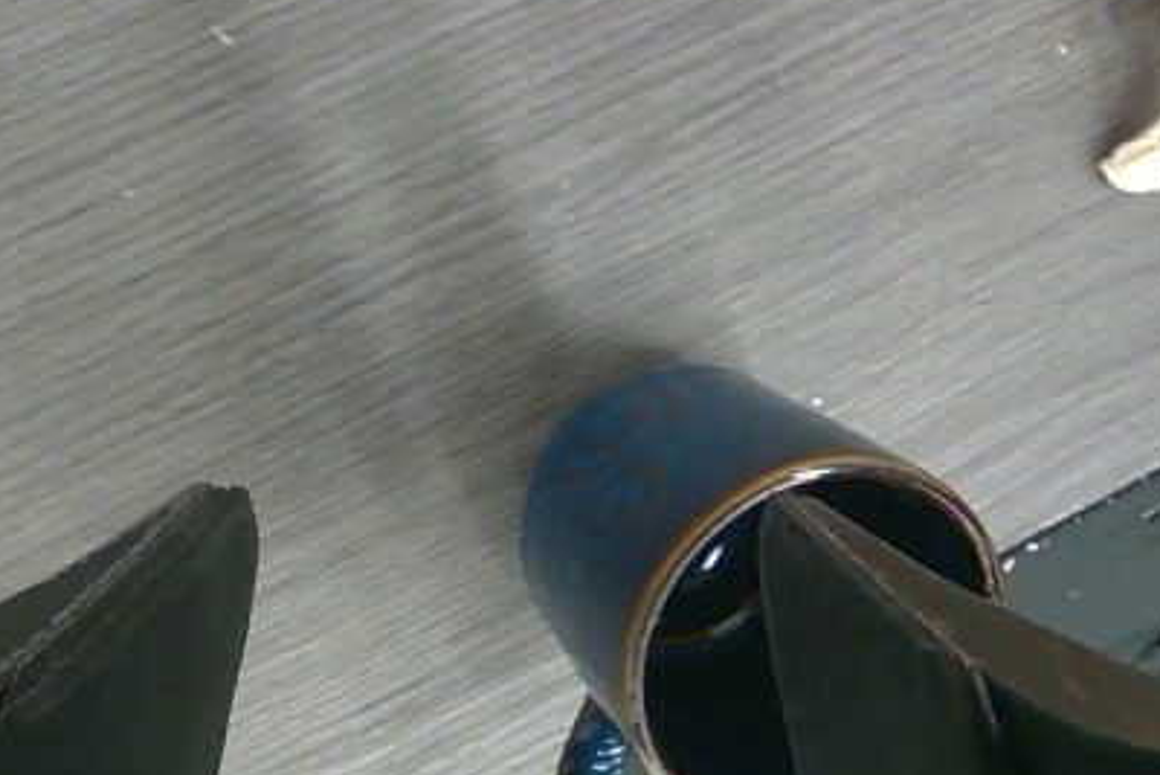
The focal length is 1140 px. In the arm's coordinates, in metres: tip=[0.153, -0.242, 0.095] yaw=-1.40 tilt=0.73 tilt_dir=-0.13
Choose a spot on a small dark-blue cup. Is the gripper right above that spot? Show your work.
Small dark-blue cup: pixel (616, 506)
Spot straight below the gripper: (402, 397)
Offset right in the picture ≈ 0.027 m
Offset up in the picture ≈ -0.010 m
Picture right, in the arm's axes = (cos(yaw), sin(yaw)) = (cos(-1.40), sin(-1.40)) = (0.170, -0.985)
Picture up, in the arm's axes = (-sin(yaw), cos(yaw)) = (0.985, 0.170)
Move = offset right × picture right + offset up × picture up = 0.027 × (0.170, -0.985) + (-0.010) × (0.985, 0.170) = (-0.005, -0.028) m
Goal = tip + move = (0.153, -0.242) + (-0.005, -0.028) = (0.148, -0.270) m
Length of the move = √((-0.005)² + (-0.028)²) = 0.028 m
Lined up (within 0.02 m)? 0.028 ≥ 0.02, so no
